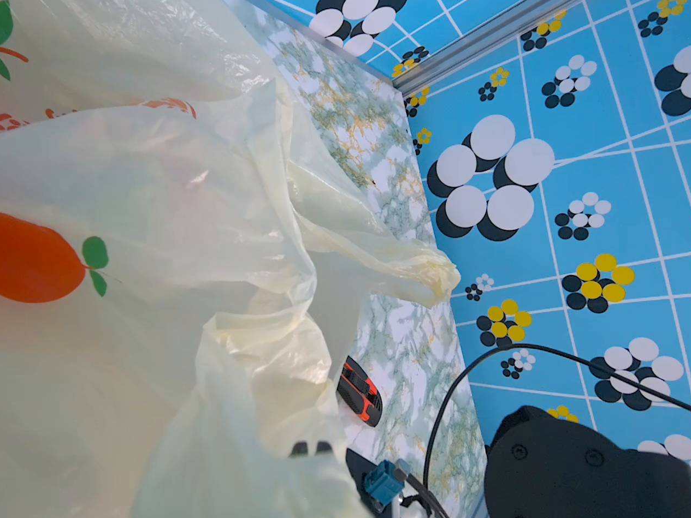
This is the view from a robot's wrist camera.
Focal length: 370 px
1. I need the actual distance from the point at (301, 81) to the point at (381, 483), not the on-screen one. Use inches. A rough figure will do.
17 inches
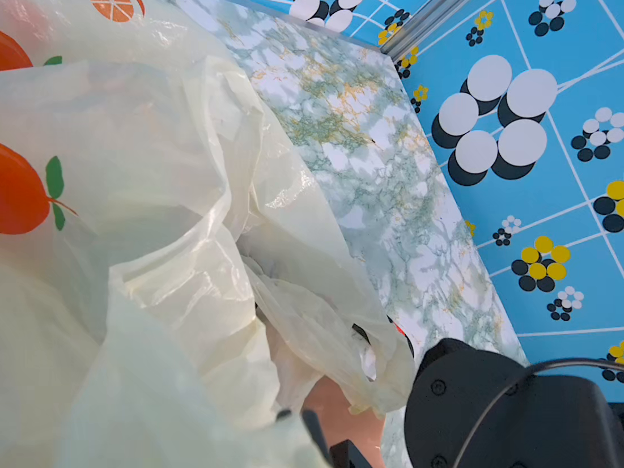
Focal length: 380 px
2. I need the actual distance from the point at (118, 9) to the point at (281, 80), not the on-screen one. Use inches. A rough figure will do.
11 inches
